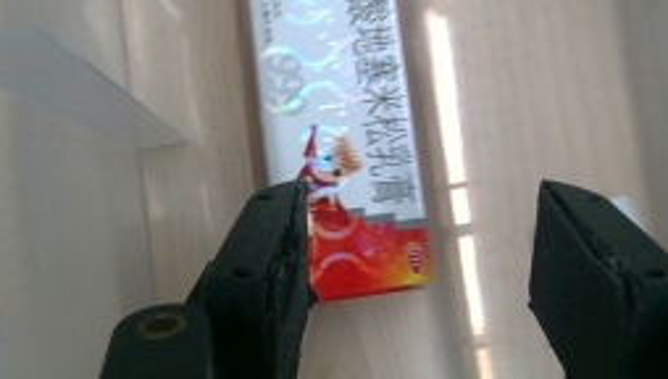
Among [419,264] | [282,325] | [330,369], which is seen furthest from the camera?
[330,369]

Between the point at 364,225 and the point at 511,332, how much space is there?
6.6cm

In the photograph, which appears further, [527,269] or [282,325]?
[527,269]

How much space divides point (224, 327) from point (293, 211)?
0.082 ft

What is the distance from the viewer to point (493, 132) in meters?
0.182

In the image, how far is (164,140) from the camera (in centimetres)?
18.1

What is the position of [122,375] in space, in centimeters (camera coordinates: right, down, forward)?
(-2.2, 2.0, 6.3)

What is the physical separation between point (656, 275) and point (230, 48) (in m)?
0.146

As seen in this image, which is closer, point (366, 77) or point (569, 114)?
point (366, 77)

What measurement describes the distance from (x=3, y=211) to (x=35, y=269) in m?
0.020

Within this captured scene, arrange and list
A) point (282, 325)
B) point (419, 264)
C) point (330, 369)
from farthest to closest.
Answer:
point (330, 369)
point (419, 264)
point (282, 325)

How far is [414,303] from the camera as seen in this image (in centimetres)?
17.8

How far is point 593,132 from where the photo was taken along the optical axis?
0.182 metres

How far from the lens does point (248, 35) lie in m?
0.184

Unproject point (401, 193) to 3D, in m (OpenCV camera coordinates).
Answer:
(0.018, 0.001, 0.151)

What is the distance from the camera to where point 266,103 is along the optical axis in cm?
15.5

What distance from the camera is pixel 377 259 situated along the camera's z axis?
14.9 cm

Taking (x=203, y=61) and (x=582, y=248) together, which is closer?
(x=582, y=248)

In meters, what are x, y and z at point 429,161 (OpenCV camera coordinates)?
(0.031, -0.009, 0.181)

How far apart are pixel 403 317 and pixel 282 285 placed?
104mm

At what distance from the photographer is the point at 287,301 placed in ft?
0.272

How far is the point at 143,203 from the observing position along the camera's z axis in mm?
180

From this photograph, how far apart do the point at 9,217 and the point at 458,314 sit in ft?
0.460
